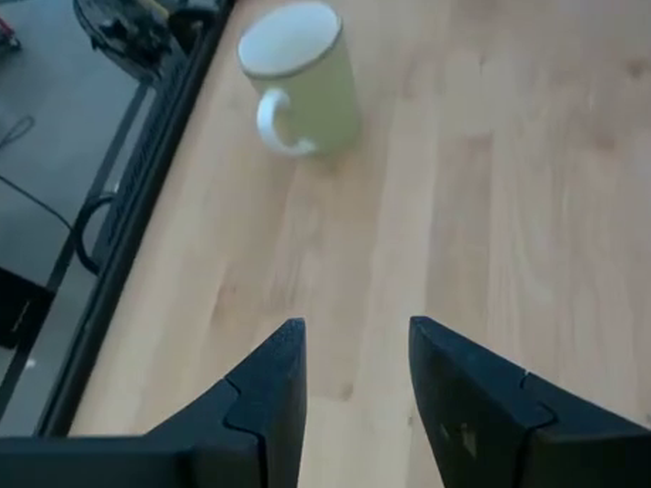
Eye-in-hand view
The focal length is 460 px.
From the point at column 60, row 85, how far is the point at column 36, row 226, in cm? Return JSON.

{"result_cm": 88.7}

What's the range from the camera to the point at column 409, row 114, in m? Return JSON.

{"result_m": 0.460}

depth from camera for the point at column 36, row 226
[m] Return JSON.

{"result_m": 1.862}

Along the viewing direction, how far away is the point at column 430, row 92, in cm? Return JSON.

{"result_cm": 46.5}

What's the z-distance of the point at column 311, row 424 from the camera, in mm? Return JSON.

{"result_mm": 344}

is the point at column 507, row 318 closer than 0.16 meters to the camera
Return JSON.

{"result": false}

